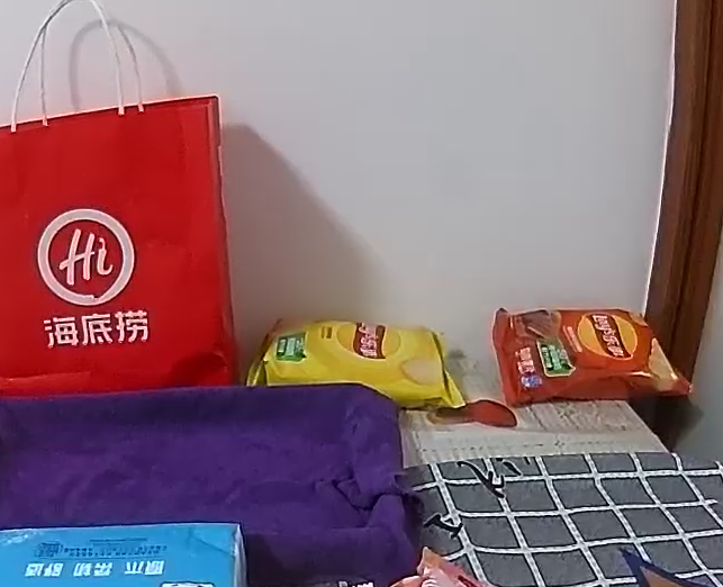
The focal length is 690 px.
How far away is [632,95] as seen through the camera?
67.5cm

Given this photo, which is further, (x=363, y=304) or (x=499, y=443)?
(x=363, y=304)

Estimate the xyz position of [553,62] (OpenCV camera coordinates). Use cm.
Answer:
(18.8, -24.1, 65.5)

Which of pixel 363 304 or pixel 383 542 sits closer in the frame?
pixel 383 542

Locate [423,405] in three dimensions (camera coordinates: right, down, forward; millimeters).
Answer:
(55, 99, 611)

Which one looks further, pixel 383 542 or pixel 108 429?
pixel 108 429

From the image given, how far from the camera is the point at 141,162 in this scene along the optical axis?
1.718ft

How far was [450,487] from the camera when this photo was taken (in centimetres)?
48.6

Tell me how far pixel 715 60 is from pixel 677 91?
6.1cm

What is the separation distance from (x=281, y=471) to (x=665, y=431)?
48.7cm

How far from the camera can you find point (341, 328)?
26.09 inches

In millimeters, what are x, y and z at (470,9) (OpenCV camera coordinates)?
(103, -281, 629)

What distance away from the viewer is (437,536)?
1.433ft

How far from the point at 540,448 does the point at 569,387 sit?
3.95 inches

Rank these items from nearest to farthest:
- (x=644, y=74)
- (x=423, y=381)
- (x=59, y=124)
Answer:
1. (x=59, y=124)
2. (x=423, y=381)
3. (x=644, y=74)

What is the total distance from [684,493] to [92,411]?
49.4 cm

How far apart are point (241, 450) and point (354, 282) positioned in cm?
23.4

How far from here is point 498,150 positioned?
26.80 inches

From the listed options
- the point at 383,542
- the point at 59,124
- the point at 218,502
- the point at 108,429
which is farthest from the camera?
the point at 108,429

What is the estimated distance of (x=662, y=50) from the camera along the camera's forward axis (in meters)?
0.661

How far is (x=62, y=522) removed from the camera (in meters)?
0.439

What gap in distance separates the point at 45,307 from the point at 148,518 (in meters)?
0.222

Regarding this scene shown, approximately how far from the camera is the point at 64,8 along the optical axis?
0.572 meters
